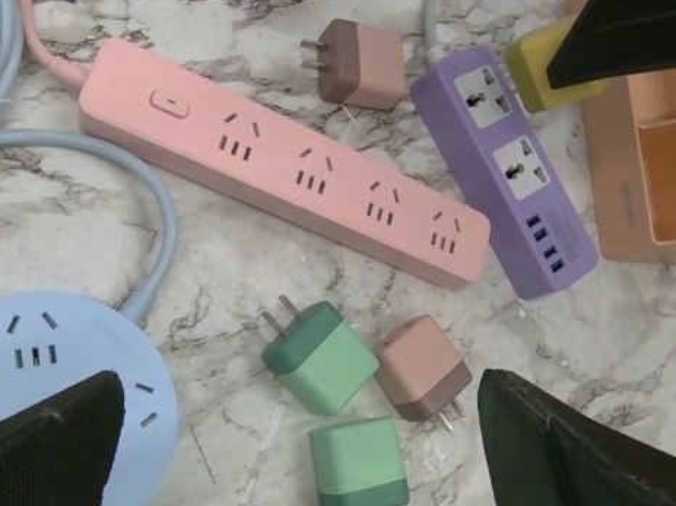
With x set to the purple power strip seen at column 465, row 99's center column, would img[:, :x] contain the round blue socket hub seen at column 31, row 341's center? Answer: yes
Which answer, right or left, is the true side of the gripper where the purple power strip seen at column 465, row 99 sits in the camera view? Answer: right
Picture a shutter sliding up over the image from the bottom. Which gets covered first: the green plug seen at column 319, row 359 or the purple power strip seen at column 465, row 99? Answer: the green plug
